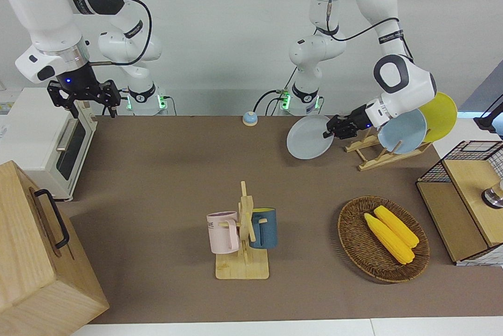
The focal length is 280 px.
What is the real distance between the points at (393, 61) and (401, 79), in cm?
5.7
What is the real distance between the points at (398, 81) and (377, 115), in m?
0.108
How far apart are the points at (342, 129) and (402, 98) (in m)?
0.199
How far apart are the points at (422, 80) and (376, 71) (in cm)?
12.3
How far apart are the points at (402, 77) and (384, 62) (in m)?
0.067
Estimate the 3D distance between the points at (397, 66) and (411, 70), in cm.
4.2
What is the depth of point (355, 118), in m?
0.930
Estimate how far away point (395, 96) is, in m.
0.842
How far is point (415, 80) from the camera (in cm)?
80.6
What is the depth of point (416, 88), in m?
0.806
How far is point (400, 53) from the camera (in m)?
0.909
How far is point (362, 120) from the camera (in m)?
0.918
